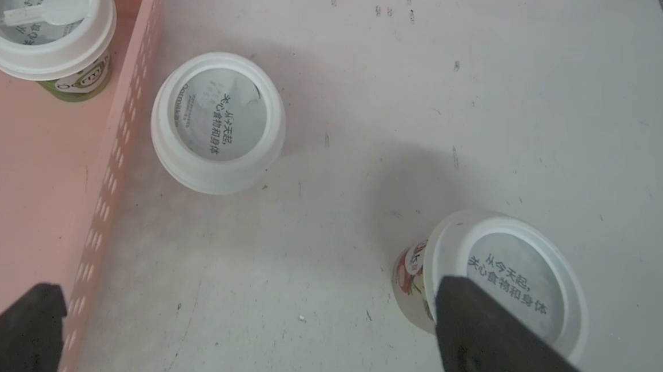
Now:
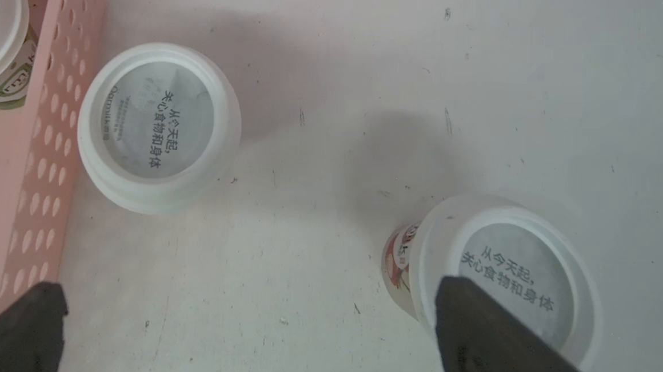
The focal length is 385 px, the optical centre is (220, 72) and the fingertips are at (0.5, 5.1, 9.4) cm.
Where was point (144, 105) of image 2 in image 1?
[206, 103]
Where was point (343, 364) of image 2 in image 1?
[354, 365]
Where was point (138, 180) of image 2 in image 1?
[203, 160]
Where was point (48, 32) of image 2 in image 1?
[139, 35]
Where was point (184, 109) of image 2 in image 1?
[236, 112]
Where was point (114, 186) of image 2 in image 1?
[181, 163]
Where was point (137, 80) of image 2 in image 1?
[203, 81]
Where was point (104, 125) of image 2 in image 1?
[176, 114]
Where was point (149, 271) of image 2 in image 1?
[184, 259]
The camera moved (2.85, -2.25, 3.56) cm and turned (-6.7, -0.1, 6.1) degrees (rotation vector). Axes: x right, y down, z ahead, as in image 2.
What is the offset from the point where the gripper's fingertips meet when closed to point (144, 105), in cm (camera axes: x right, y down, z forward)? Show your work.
In image 1: (206, 103)
Lens distortion: small
With the camera's turn undone = (206, 103) rotated by (6.7, 0.1, -6.1) degrees = (208, 59)
Shift in x = 208 - 144 = 64 px
Pixels from centre = 208 - 220 = -12 px
Depth = (focal length * move right - pixels from centre * move ahead) / shift = (385 * 2.85 - (-12) * 3.56) / 64 = (1097.25 - (-42.72)) / 64 = 1139.97 / 64 = 17.8 cm
Right of the camera = (x - centre x) * depth / focal length = (144 - 220) * 17.8 / 385 = -3.5 cm
Down from the camera = (y - centre y) * depth / focal length = (105 - 72) * 17.8 / 385 = 1.5 cm
From the fingertips = (right, down, depth) - fingertips = (-3.5, 1.5, 17.8) - (0.5, 5.1, 9.4) = (-4.0, -3.6, 8.4) cm
Would closing now pinch that exact spot? no
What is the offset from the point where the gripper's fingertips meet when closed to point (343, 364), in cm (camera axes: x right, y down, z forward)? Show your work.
In image 1: (354, 365)
Lens distortion: small
With the camera's turn undone = (354, 365) rotated by (6.7, 0.1, -6.1) degrees = (371, 285)
Shift in y = 285 - 364 = -79 px
Pixels from centre = 285 - 72 = 213 px
Depth = (focal length * move down - pixels from centre * move ahead) / shift = (385 * (-2.25) - 213 * 3.56) / (-79) = (-866.25 - 758.28) / (-79) = -1624.53 / (-79) = 20.6 cm
Right of the camera ≈ 6.5 cm
Down from the camera ≈ 14.6 cm
From the fingertips = (right, down, depth) - fingertips = (6.5, 14.6, 20.6) - (0.5, 5.1, 9.4) = (6.0, 9.5, 11.2) cm
Would closing now pinch that exact spot? no
